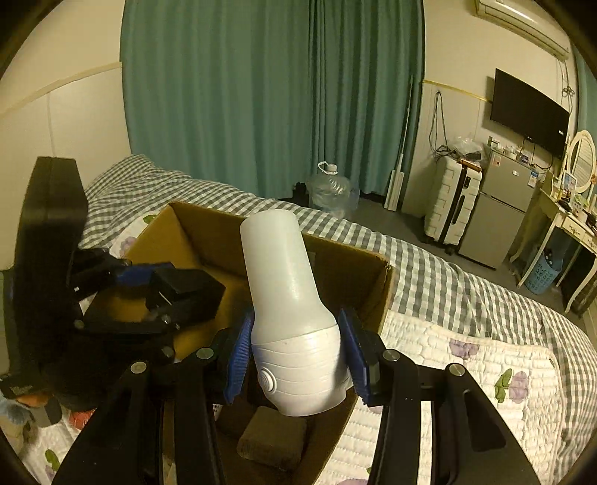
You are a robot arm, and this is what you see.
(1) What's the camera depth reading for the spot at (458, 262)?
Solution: 1322 millimetres
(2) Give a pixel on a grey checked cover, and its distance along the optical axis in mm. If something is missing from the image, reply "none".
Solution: (429, 261), 300 millimetres
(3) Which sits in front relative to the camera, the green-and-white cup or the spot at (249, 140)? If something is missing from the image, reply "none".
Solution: none
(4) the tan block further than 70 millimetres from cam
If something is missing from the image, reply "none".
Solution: yes
